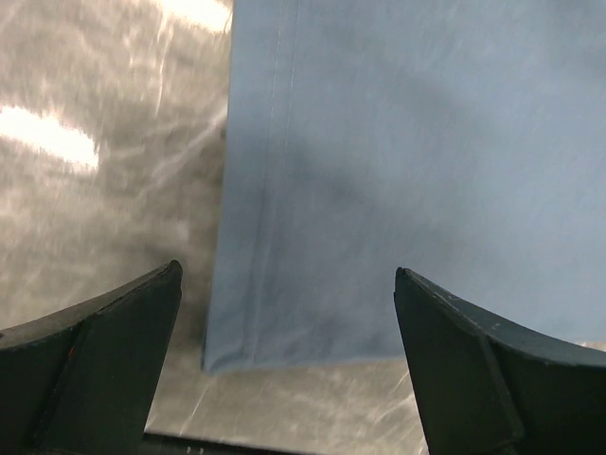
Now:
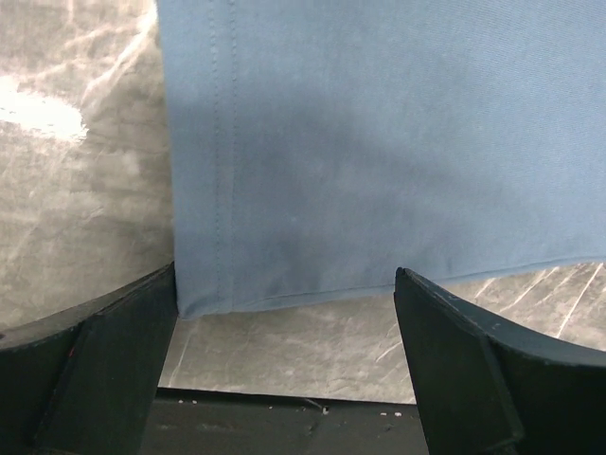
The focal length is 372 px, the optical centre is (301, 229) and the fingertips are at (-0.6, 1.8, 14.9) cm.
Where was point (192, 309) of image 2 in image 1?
[218, 364]
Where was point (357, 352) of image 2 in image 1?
[357, 412]
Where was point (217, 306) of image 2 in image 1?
[239, 363]
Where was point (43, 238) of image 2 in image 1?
[94, 288]
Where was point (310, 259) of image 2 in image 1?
[325, 324]
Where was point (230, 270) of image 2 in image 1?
[255, 329]
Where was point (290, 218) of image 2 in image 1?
[312, 287]
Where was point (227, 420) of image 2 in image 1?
out of view
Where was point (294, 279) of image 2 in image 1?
[310, 342]
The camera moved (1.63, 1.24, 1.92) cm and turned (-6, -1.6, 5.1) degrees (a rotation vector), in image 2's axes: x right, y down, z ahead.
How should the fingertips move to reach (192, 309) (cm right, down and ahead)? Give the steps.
Same point in image 1: (218, 364)
Lens distortion: small
Without the rotation = (218, 364) rotated by (6, 1.6, -5.1) degrees = (241, 327)
Shift in x = 241 - 192 = 49 px
Pixels from centre = 241 - 301 = -60 px
Depth = (focal length * move right - pixels from centre * move ahead) / shift = (372 * 1.63 - (-60) * 1.92) / 49 = (606.36 - (-115.2)) / 49 = 721.56 / 49 = 14.7 cm
Right of the camera = (x - centre x) * depth / focal length = (192 - 301) * 14.7 / 372 = -4.3 cm
Down from the camera = (y - centre y) * depth / focal length = (309 - 229) * 14.7 / 372 = 3.2 cm
Offset = (right, down, depth) - fingertips = (-4.3, 3.2, 14.7) - (-0.6, 1.8, 14.9) = (-3.7, 1.4, -0.2) cm
Between the fingers? maybe
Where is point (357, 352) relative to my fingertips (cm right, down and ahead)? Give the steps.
Same point in image 1: (357, 412)
Lens distortion: small
Without the rotation = (357, 412) rotated by (6, 1.6, -5.1) degrees = (379, 361)
Shift in x = 379 - 357 = 22 px
Pixels from centre = 379 - 301 = 78 px
Depth = (focal length * move right - pixels from centre * move ahead) / shift = (372 * 1.63 - 78 * 1.92) / 22 = (606.36 - 149.76) / 22 = 456.6 / 22 = 20.8 cm
Right of the camera = (x - centre x) * depth / focal length = (357 - 301) * 20.8 / 372 = 3.1 cm
Down from the camera = (y - centre y) * depth / focal length = (352 - 229) * 20.8 / 372 = 6.9 cm
Offset = (right, down, depth) - fingertips = (3.1, 6.9, 20.8) - (-0.6, 1.8, 14.9) = (3.7, 5.1, 5.9) cm
Between the fingers? no
